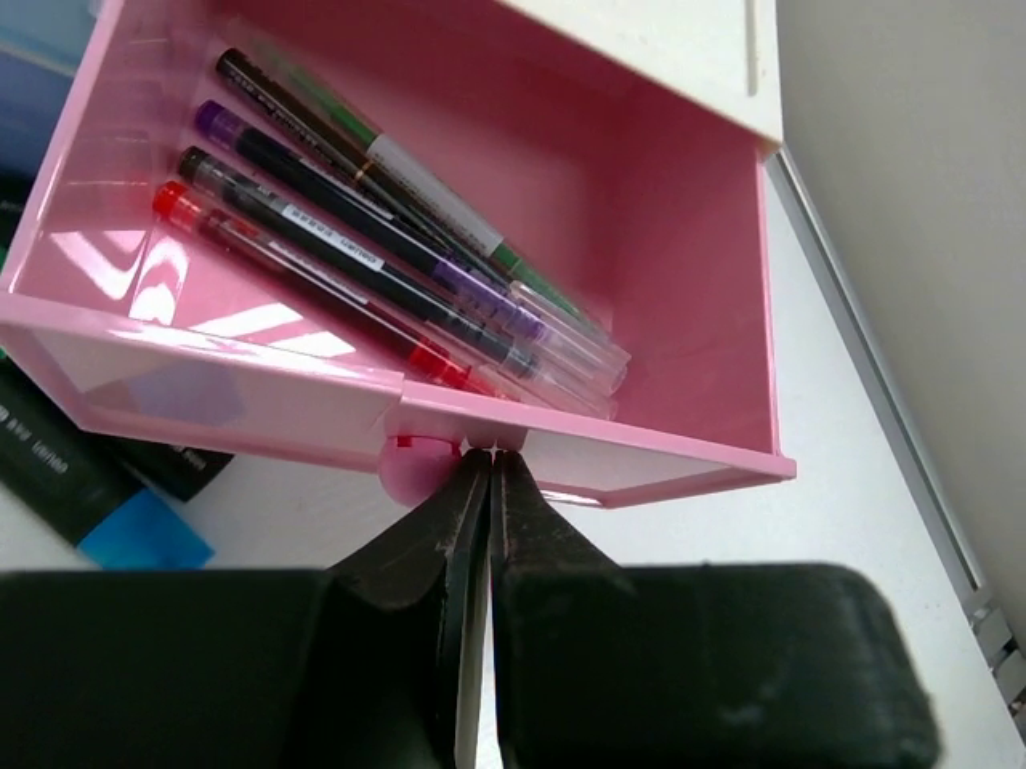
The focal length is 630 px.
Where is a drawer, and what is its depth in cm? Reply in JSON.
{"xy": [626, 183], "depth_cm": 22.3}
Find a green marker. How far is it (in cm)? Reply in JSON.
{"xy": [265, 55], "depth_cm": 18.0}
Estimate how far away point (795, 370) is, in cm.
39.1
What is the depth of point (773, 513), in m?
0.349
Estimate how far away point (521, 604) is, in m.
0.035
